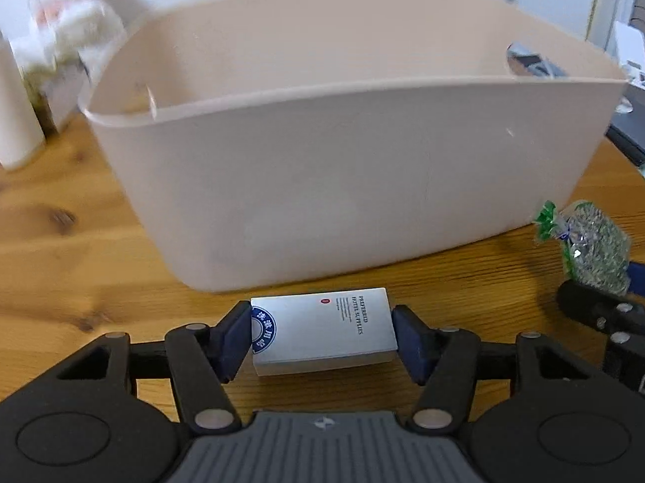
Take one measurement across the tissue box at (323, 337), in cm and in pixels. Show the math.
True span: about 3.1 cm
Opposite edges: (320, 293), (326, 369)
Span in pixels = sqrt((326 - 320)^2 + (369 - 293)^2) = 76 px
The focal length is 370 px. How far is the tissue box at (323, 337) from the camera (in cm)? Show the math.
Depth = focal length * true span / span in pixels = 370 * 3.1 / 76 = 15.1 cm
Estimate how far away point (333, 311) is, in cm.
14.5
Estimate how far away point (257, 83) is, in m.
0.293
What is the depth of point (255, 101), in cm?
10.3
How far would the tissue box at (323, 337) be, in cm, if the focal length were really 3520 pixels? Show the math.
Depth = focal length * true span / span in pixels = 3520 * 3.1 / 76 = 143.6 cm
